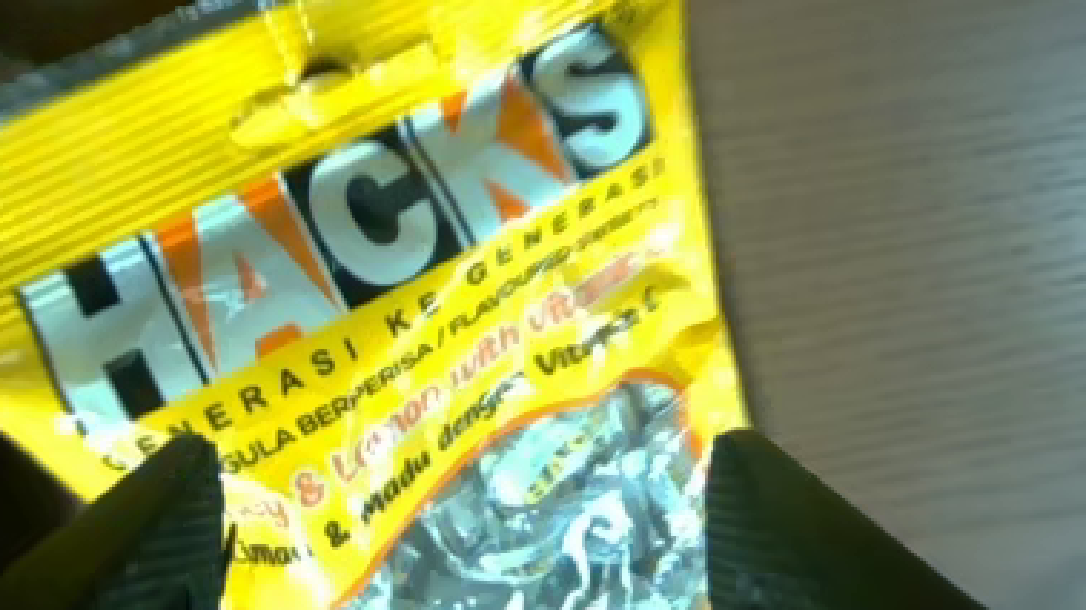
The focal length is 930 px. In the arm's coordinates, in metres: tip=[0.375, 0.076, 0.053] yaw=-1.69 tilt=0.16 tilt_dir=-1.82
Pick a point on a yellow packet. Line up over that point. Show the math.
Yellow packet: pixel (310, 233)
Where the gripper would land: (411, 300)
Gap right in the image ≈ -0.013 m
Gap up in the image ≈ 0.011 m
Image right, in the arm's axes = (cos(yaw), sin(yaw)) = (cos(-1.69), sin(-1.69)) = (-0.119, -0.993)
Image up, in the arm's axes = (-sin(yaw), cos(yaw)) = (0.993, -0.119)
Move = gap right × image right + gap up × image up = -0.013 × (-0.119, -0.993) + 0.011 × (0.993, -0.119) = (0.012, 0.012) m
Target = tip + move = (0.375, 0.076) + (0.012, 0.012) = (0.387, 0.088) m
Distance to move = √(0.012² + 0.012²) = 0.017 m
Lined up already (within 0.02 m)? 0.017 < 0.02, so yes
